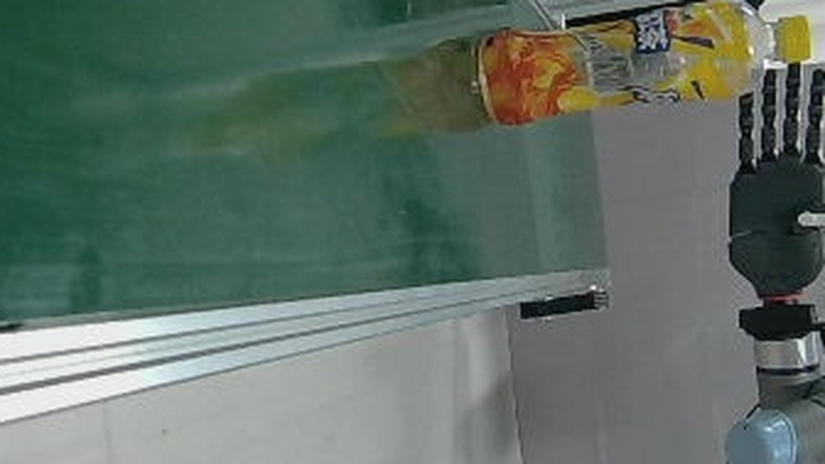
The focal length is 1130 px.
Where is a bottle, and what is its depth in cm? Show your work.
Pixel: (546, 74)
Edge pixels: (639, 14), (650, 102)
Size in the image = √((650 - 639)² + (102 - 14)²) = 89 px
Physical size ≈ 6.3 cm
Distance = focal length × physical size / size in the image = 1130 × 6.3 / 89 = 80.0 cm
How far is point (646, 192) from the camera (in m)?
1.761
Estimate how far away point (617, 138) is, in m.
1.771
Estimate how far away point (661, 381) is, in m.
1.754
